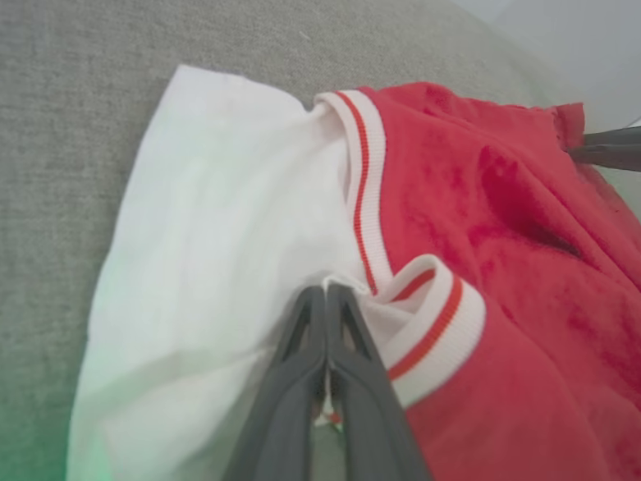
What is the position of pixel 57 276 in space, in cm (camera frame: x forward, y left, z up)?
(9.3, 6.0, -0.8)

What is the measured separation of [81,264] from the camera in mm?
96

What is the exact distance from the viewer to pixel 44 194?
0.321 feet

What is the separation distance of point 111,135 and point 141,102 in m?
0.016

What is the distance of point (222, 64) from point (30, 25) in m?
0.058

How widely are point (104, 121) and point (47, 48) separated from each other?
29 mm

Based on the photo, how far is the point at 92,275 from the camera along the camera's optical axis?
0.096 metres

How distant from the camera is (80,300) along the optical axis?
0.304 feet

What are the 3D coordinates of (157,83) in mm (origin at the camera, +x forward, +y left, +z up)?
(127, 52, 50)

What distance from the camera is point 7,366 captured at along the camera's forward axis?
0.270ft

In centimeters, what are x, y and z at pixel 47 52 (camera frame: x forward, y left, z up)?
(11.4, 7.9, 5.4)

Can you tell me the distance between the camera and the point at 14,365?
0.272 feet

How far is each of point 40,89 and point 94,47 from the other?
0.079 ft

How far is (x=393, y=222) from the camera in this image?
0.157 meters

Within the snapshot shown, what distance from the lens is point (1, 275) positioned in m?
0.087

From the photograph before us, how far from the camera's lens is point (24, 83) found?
0.107m
